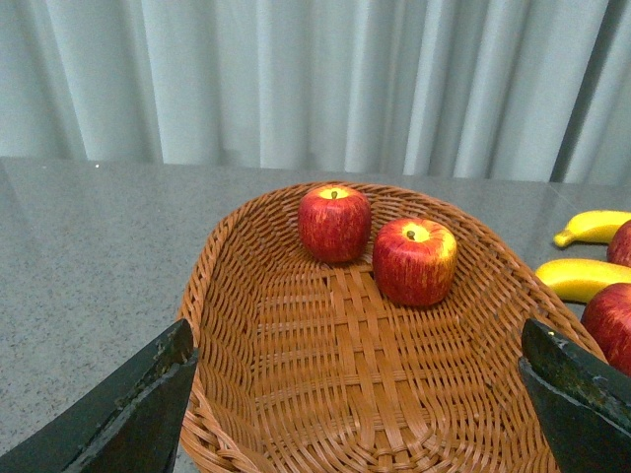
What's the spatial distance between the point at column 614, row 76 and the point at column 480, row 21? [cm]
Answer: 20.8 centimetres
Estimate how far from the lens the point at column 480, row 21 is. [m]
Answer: 0.566 metres
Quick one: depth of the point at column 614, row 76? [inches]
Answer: 22.1 inches
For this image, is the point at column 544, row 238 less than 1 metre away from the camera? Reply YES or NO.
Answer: YES
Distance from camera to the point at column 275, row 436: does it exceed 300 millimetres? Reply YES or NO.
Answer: NO
